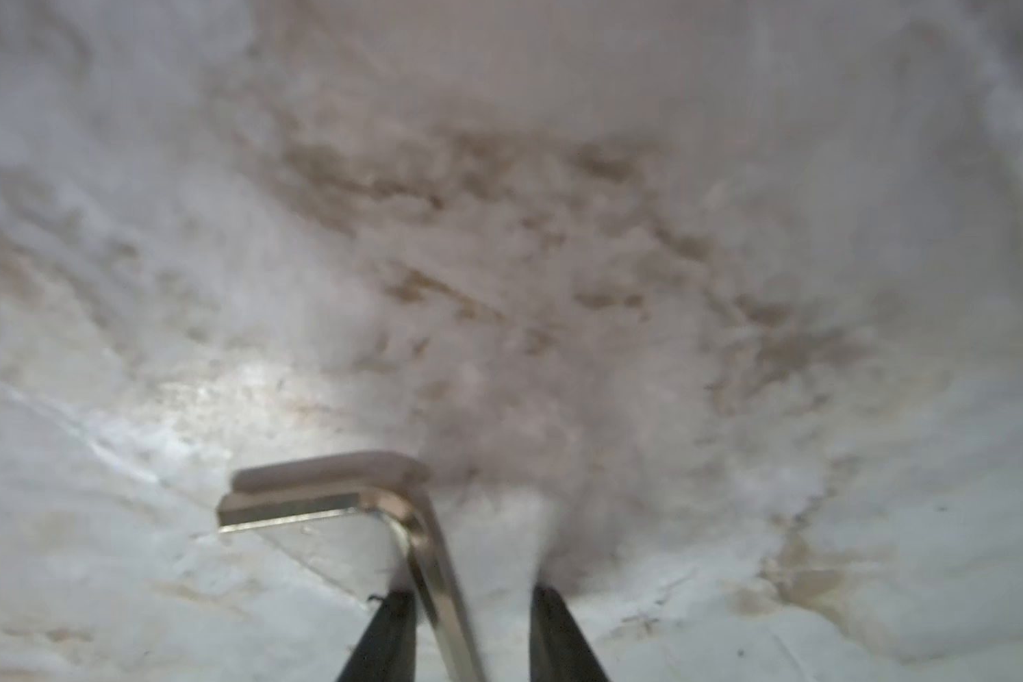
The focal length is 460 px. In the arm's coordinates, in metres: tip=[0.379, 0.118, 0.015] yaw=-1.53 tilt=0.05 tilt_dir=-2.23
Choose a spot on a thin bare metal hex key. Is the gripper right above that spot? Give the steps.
Thin bare metal hex key: pixel (422, 550)
Spot straight below the gripper: (476, 607)
Gap right in the picture ≈ -0.010 m
Gap up in the picture ≈ 0.019 m
Picture right, in the arm's axes = (cos(yaw), sin(yaw)) = (cos(-1.53), sin(-1.53)) = (0.041, -0.999)
Picture up, in the arm's axes = (-sin(yaw), cos(yaw)) = (0.999, 0.041)
Move = gap right × picture right + gap up × picture up = -0.010 × (0.041, -0.999) + 0.019 × (0.999, 0.041) = (0.019, 0.011) m
Goal = tip + move = (0.379, 0.118) + (0.019, 0.011) = (0.398, 0.129) m
Distance to move = √(0.019² + 0.011²) = 0.022 m
Lined up (within 0.02 m)? 0.022 ≥ 0.02, so no
